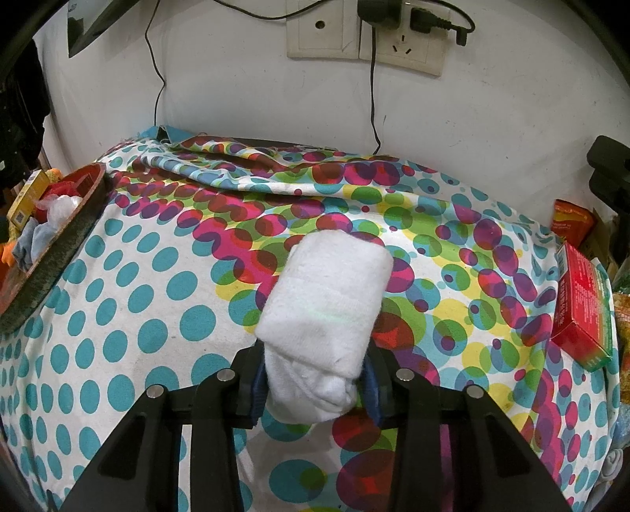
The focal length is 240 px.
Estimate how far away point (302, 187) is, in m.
0.191
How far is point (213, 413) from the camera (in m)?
0.057
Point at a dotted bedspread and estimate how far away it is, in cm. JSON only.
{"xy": [138, 315], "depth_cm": 13.4}
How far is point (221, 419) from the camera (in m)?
0.056
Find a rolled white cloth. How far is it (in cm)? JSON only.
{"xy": [327, 299], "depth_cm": 8.4}
